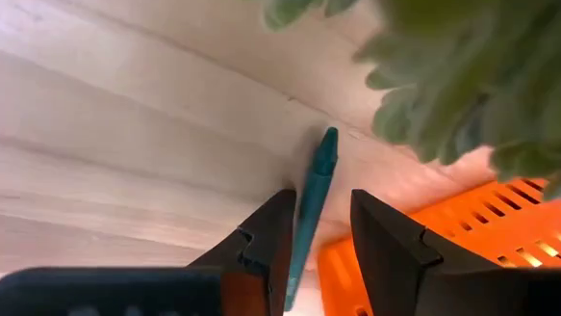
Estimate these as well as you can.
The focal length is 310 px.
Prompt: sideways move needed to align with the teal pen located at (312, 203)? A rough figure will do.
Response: 5 millimetres left.

